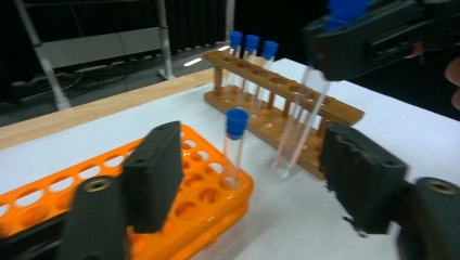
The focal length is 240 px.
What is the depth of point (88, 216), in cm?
5.6
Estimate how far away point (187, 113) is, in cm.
38.5
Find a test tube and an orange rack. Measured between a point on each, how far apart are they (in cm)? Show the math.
Test tube: at (237, 115), depth ≈ 16.8 cm
Orange rack: at (209, 205), depth ≈ 19.0 cm
Difference across the image ≈ 7.4 cm
Depth difference = 19.0 − 16.8 = 2.2 cm
Total distance = √(difference across the image² + depth difference²) = √(7.4² + 2.2²) = 7.7 cm
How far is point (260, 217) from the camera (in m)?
0.238
